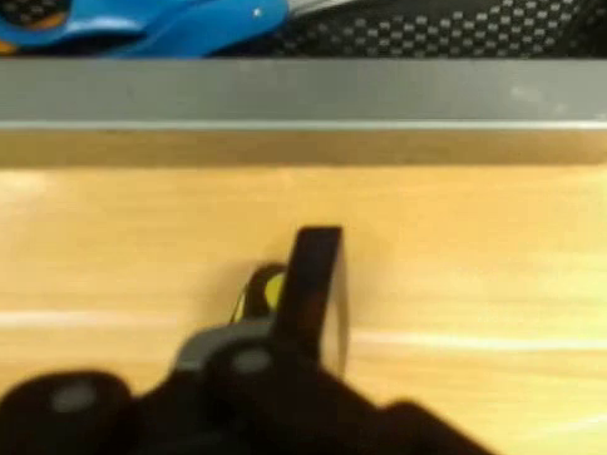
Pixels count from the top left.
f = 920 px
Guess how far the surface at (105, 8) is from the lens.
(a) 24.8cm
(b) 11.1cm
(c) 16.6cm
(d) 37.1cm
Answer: d
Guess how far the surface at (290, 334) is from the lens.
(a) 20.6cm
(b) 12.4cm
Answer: b
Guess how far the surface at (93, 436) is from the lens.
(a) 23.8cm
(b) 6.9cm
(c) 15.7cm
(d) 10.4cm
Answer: d
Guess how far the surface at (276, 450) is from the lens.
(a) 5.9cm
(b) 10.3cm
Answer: b
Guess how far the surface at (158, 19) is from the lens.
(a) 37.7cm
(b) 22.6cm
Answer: a
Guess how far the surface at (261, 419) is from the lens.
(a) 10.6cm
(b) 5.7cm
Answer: a
